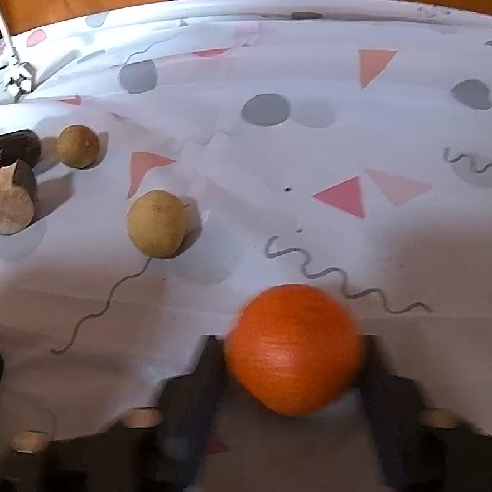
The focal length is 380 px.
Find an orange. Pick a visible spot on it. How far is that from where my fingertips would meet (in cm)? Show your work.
Where the fingertips would meet: at (291, 348), depth ≈ 12.9 cm
Orange: at (292, 346), depth ≈ 9.6 cm
Forward = object depth - fingertip depth = 9.6 - 12.9 = -3.3 cm
Right of the fingertips ≈ 0.0 cm
Down from the fingertips ≈ -1.0 cm
Straight-line distance = sqrt(forward^2 + right^2 + down^2) = sqrt((-3.3)^2 + 0.0^2 + (-1.0)^2) = 3.4 cm
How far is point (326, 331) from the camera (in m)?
0.099
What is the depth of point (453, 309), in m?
0.134
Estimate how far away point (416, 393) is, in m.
0.088
